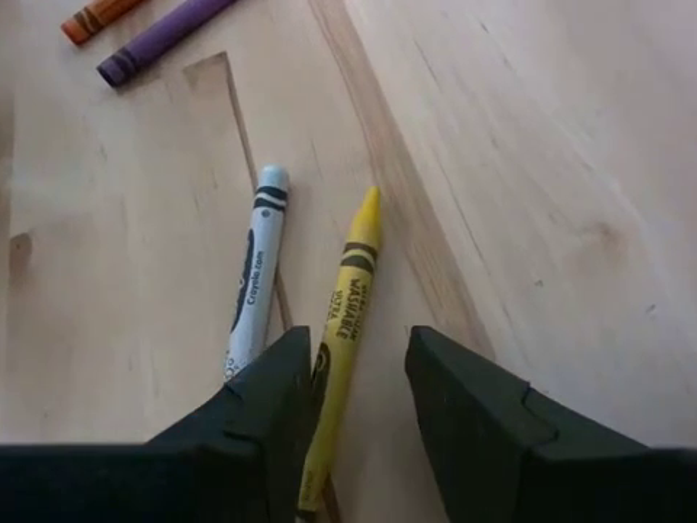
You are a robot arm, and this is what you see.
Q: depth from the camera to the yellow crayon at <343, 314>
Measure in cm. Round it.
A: 11
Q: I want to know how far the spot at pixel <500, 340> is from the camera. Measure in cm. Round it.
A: 11
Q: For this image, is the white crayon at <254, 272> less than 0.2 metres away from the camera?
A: Yes.
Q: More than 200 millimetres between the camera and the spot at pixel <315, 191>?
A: No.
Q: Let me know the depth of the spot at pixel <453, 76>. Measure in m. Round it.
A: 0.14
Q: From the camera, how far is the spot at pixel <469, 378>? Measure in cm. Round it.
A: 8
